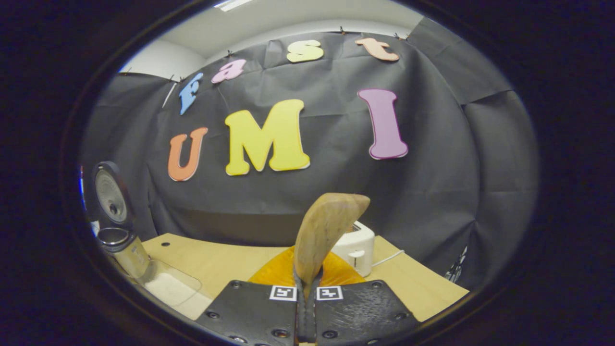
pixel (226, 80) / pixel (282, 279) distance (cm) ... 99.5
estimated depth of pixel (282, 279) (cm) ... 8.6
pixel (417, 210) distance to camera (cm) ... 49.2
